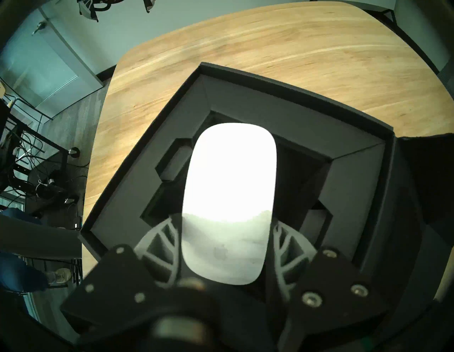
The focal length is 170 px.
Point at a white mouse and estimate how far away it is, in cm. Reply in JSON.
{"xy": [229, 187], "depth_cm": 10.9}
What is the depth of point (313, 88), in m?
0.337
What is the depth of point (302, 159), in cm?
15.2
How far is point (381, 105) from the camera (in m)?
0.300
